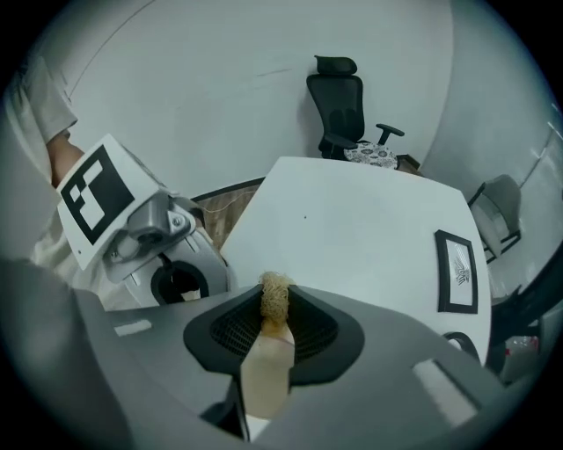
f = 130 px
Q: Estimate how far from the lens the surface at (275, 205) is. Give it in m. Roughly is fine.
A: Around 0.28 m.
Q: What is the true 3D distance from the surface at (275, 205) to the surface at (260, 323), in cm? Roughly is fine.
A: Somewhere around 22 cm.
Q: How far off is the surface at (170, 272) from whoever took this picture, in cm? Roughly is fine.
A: Its depth is about 9 cm.
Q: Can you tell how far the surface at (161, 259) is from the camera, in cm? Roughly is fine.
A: Roughly 9 cm from the viewpoint.
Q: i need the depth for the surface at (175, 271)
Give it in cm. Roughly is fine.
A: About 10 cm.
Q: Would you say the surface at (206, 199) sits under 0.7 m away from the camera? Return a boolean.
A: False
